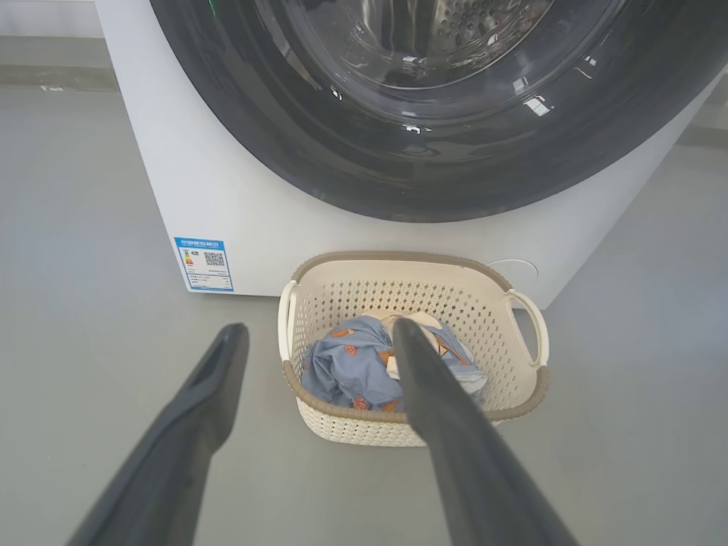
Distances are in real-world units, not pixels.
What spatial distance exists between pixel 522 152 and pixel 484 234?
0.137 meters

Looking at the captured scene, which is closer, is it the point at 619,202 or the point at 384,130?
the point at 384,130

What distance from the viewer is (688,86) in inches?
12.10

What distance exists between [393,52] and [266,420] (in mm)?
429

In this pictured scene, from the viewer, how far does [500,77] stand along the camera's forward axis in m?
0.365

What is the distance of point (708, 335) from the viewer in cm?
65.5

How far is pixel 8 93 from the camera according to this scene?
0.887m

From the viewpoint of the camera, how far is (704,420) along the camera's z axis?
0.541 meters

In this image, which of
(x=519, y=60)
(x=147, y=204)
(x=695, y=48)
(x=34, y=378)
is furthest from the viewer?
(x=147, y=204)

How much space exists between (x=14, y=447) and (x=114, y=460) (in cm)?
11.8

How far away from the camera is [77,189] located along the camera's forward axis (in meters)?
0.680

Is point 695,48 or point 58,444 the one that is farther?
point 58,444

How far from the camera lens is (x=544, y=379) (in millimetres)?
395

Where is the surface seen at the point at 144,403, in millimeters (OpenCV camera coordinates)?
(-269, 160, 437)

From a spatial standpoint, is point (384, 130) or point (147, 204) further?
point (147, 204)

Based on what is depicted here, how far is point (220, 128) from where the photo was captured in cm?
35.5

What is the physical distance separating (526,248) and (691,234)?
0.617 meters

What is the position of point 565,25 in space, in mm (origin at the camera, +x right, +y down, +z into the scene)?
(178, -219, 337)

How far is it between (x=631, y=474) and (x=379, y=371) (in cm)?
33.5

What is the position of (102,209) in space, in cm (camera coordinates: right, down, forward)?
(-49.0, -11.8, 65.2)

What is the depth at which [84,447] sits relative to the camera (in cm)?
39.3

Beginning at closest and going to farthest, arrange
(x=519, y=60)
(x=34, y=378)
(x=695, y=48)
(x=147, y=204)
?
(x=695, y=48), (x=519, y=60), (x=34, y=378), (x=147, y=204)

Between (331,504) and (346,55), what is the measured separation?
455 millimetres
